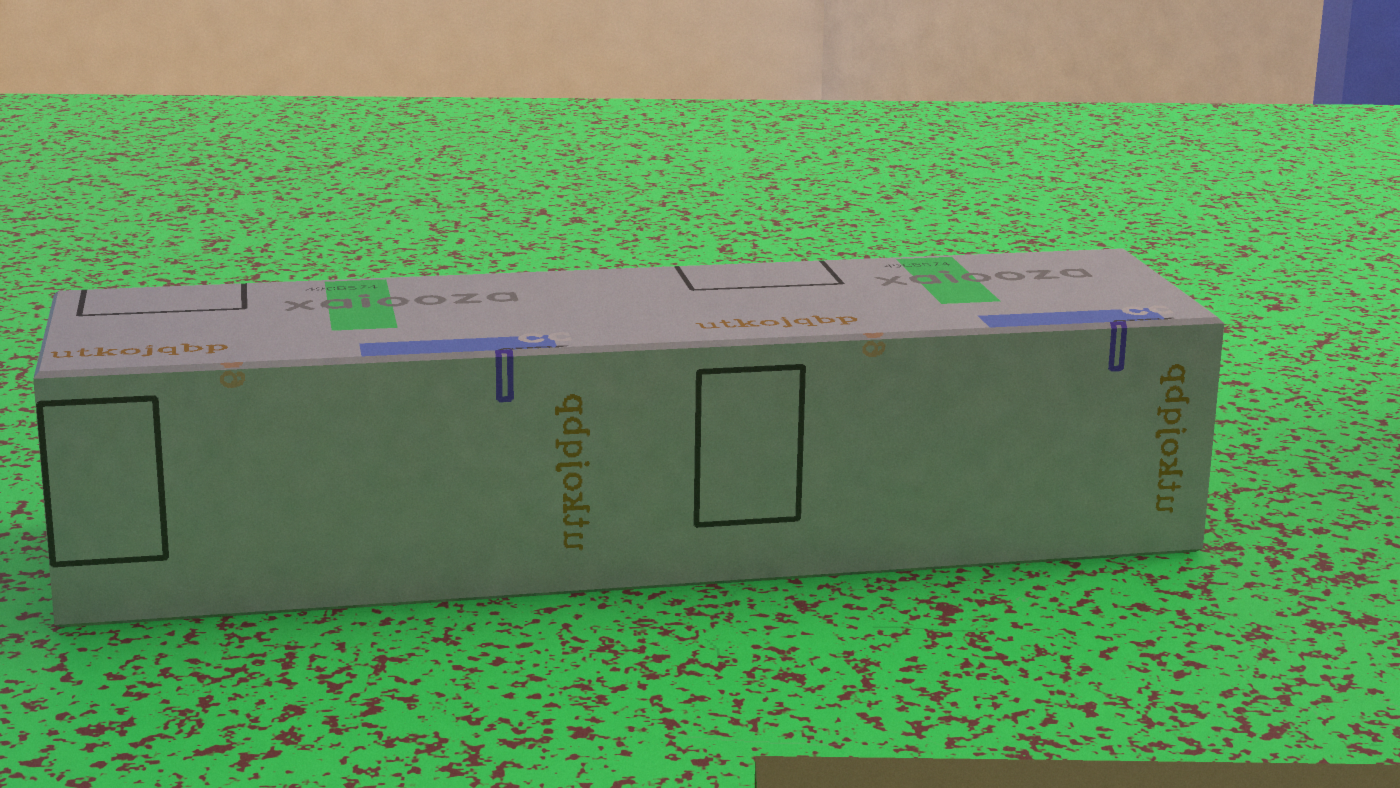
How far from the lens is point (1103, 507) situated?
0.357m

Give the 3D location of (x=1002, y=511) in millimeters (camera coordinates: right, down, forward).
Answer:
(47, 18, 354)

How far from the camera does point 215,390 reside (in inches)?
12.71

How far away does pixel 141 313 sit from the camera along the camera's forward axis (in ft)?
1.129

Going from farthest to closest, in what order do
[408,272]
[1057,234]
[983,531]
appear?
[1057,234]
[408,272]
[983,531]

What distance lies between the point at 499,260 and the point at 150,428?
0.202 m

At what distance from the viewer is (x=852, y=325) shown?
34.4 cm

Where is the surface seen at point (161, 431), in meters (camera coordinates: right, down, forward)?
(-0.077, 0.005, 0.323)

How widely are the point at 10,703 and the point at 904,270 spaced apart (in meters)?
0.156

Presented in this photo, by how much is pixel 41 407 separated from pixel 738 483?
102 mm

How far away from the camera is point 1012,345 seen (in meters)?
0.345

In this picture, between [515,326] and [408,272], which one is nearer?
[515,326]

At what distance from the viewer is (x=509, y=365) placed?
330 mm

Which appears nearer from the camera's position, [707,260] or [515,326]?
[515,326]

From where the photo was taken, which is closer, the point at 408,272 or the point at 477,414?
the point at 477,414

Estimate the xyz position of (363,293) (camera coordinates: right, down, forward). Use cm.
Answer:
(-5.3, -1.6, 35.6)

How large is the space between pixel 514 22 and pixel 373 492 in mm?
3919

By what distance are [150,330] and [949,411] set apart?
0.395 feet

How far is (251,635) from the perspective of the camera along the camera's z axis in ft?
1.080

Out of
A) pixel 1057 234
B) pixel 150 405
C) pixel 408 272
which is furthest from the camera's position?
pixel 1057 234

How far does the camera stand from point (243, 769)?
0.956 ft

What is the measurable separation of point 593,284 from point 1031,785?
0.437 feet

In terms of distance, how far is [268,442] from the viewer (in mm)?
327
